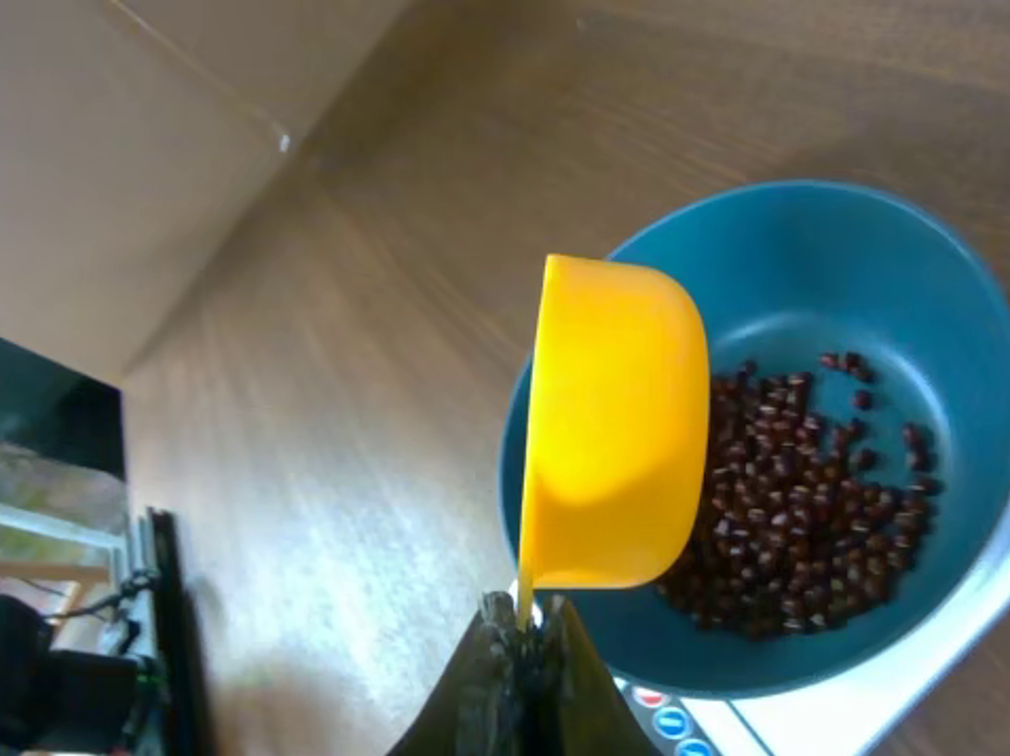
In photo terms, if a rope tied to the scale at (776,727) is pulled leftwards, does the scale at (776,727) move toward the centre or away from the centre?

toward the centre

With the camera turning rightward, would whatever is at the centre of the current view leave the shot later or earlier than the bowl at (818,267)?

earlier

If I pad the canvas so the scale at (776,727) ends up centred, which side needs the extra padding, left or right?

right

